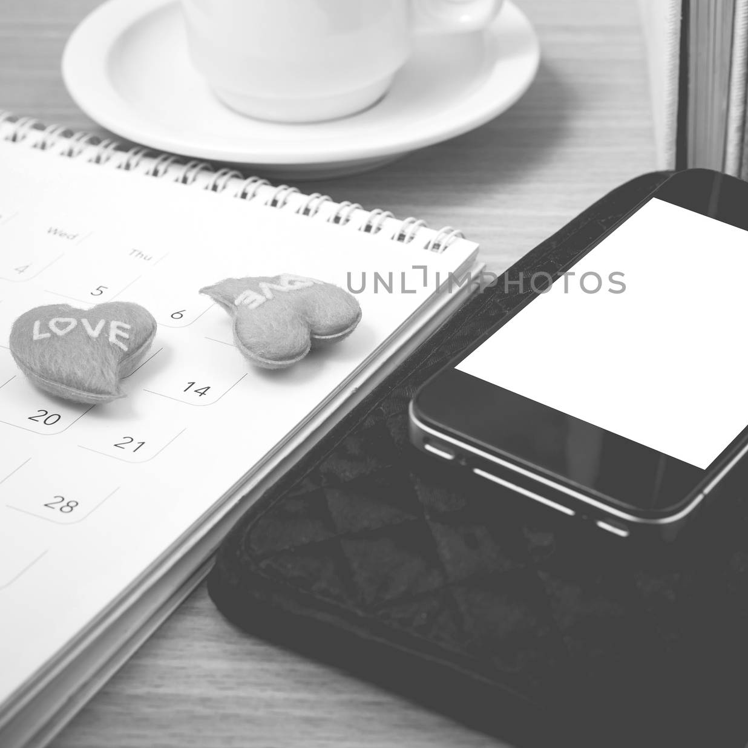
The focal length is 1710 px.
Looking at this photo, what's the depth of the smartphone?
1. 16 cm 2. 34 cm
2.
Which is nearer in depth, the second fabric heart at pixel (285, 316) or the white saucer?
1. the second fabric heart 2. the white saucer
1.
Estimate how far from the lens the blank white phone screen is.
1. 10 cm 2. 35 cm 3. 19 cm 4. 6 cm
2.
Depth-wise, pixel (201, 215) or the gray heart-shaped pillow at pixel (82, 347): which comes first?
1. pixel (201, 215) 2. the gray heart-shaped pillow at pixel (82, 347)
2.
I'd like to know which is nearer the camera: pixel (230, 48) or pixel (163, 472).
1. pixel (163, 472) 2. pixel (230, 48)
1.
